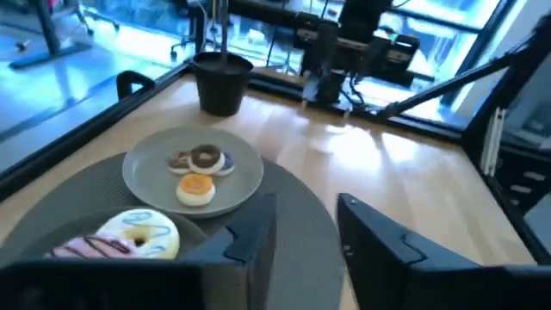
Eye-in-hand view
the chocolate donut at 207,159 left/right of gripper - left
the cream donut at 142,225 left/right of gripper - left
the plate at 151,182 left/right of gripper - left
up-down alignment to the cream donut at 142,225, tool frame - down: 4.4 inches
